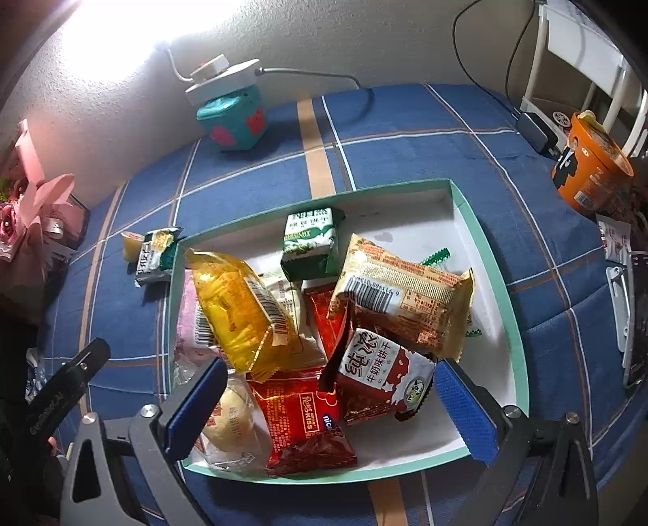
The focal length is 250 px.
The camera is separated from the point at (473, 117) by twenty-eight centimetres.
The camera is separated from the point at (399, 454) by sixteen centimetres.
The camera is separated from the point at (261, 463) by fifteen centimetres.
The camera is separated from the point at (323, 293) by twenty centimetres.
